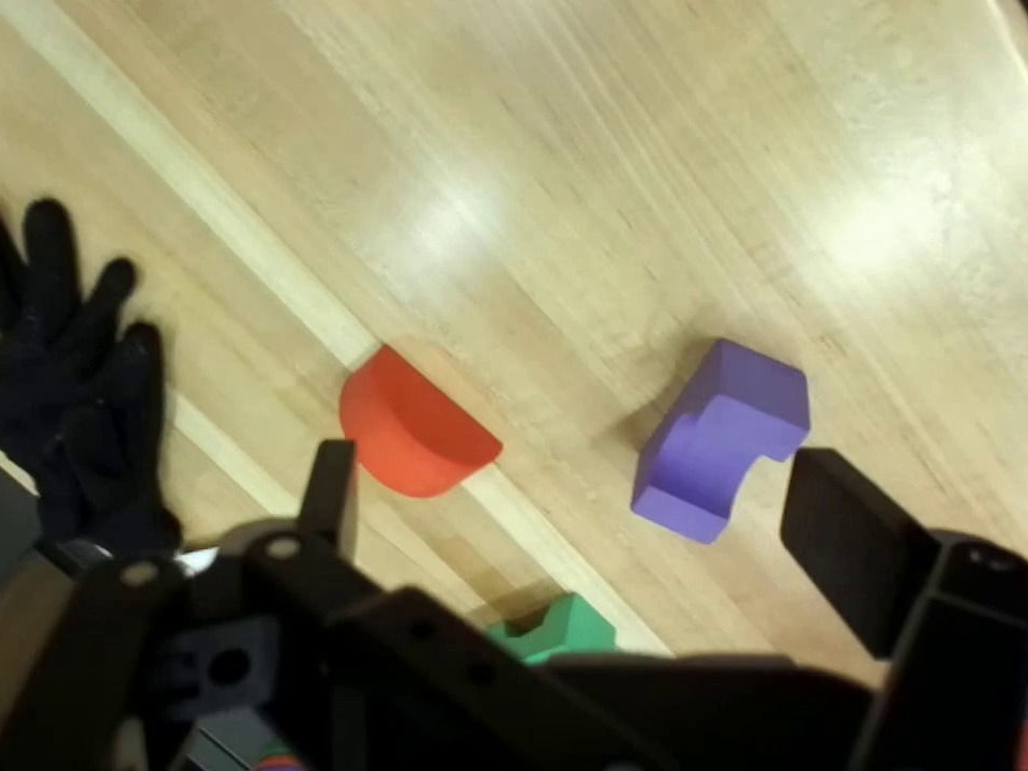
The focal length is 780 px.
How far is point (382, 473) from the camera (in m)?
0.370
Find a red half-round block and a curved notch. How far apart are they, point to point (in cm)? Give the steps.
Red half-round block: pixel (414, 422), depth: about 36.1 cm
Curved notch: pixel (720, 439), depth: about 31.0 cm
Difference across the image: about 12.2 cm
Depth difference = 36.1 - 31.0 = 5.1 cm
Distance = sqrt(difference across the image^2 + depth difference^2) = sqrt(12.2^2 + 5.1^2) = 13.2 cm
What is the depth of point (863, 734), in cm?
7.4
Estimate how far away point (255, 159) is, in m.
0.341
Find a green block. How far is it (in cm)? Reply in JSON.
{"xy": [564, 632], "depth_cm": 42.1}
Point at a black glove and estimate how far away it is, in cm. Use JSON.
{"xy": [67, 397], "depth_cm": 42.3}
